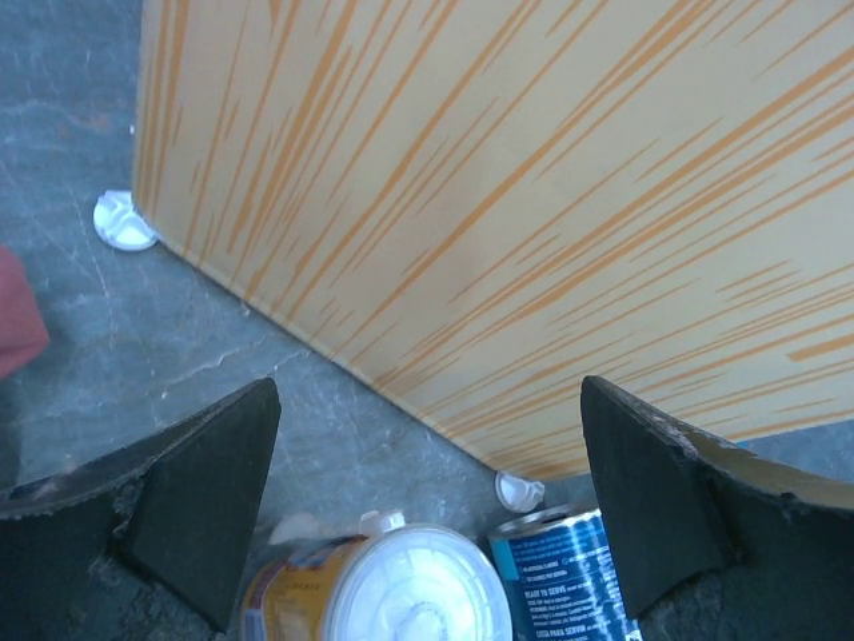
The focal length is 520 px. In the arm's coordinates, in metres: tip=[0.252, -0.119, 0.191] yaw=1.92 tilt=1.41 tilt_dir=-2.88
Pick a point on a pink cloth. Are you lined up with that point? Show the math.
Pink cloth: at (22, 327)
Going straight down, the gripper lands at: (274, 494)
Offset right in the image ≈ -0.122 m
Offset up in the image ≈ 0.042 m
Image right, in the arm's axes = (cos(yaw), sin(yaw)) = (cos(1.92), sin(1.92)) = (-0.342, 0.940)
Image up, in the arm's axes = (-sin(yaw), cos(yaw)) = (-0.940, -0.342)
Move = offset right × image right + offset up × image up = -0.122 × (-0.342, 0.940) + 0.042 × (-0.940, -0.342) = (0.002, -0.129) m
New position = tip + move = (0.252, -0.119) + (0.002, -0.129) = (0.254, -0.248) m
Length of the move = √(0.002² + (-0.129)²) = 0.129 m
Lined up (within 0.02 m)? 0.129 ≥ 0.02, so no
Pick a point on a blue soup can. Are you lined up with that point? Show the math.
Blue soup can: at (553, 554)
Going straight down, the gripper lands at: (274, 494)
Offset right in the image ≈ 0.139 m
Offset up in the image ≈ -0.031 m
Image right, in the arm's axes = (cos(yaw), sin(yaw)) = (cos(1.92), sin(1.92)) = (-0.342, 0.940)
Image up, in the arm's axes = (-sin(yaw), cos(yaw)) = (-0.940, -0.342)
Move = offset right × image right + offset up × image up = 0.139 × (-0.342, 0.940) + (-0.031) × (-0.940, -0.342) = (-0.018, 0.141) m
New position = tip + move = (0.252, -0.119) + (-0.018, 0.141) = (0.234, 0.022) m
Length of the move = √((-0.018)² + 0.141²) = 0.142 m
Lined up (within 0.02 m)? 0.142 ≥ 0.02, so no
